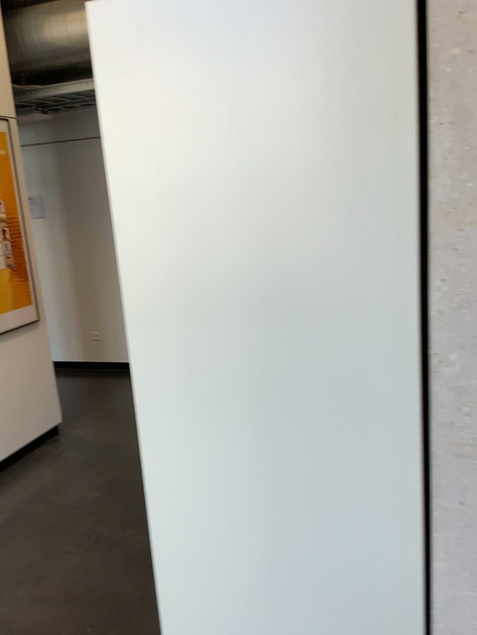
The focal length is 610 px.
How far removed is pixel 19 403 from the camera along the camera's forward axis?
384 centimetres

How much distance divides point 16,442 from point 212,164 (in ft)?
10.8

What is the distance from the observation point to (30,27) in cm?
391

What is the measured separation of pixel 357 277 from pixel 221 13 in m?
0.44

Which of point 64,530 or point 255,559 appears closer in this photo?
point 255,559

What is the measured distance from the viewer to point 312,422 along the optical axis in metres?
1.00

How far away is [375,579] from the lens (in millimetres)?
1027

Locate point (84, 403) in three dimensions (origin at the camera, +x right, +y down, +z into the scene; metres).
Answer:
(-1.23, 0.69, 4.84)

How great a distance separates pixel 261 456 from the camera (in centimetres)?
105

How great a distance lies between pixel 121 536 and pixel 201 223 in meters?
2.33

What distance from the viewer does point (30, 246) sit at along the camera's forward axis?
405cm

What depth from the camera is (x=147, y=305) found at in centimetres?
106

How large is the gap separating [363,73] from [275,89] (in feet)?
0.42

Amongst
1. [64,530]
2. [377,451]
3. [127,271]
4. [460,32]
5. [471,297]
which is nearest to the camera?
[460,32]

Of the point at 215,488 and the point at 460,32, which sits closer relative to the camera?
the point at 460,32

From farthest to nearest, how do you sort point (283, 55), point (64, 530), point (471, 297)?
point (64, 530) > point (283, 55) > point (471, 297)

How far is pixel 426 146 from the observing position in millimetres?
747

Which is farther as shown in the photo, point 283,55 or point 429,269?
point 283,55

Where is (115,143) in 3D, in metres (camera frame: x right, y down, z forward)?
(-0.20, -0.29, 1.00)

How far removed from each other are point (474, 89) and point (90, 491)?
10.4ft

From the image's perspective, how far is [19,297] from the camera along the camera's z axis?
3.82 meters

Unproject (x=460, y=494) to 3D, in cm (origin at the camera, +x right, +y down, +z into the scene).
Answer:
(30, 24, 82)

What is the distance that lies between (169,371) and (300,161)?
1.39 feet
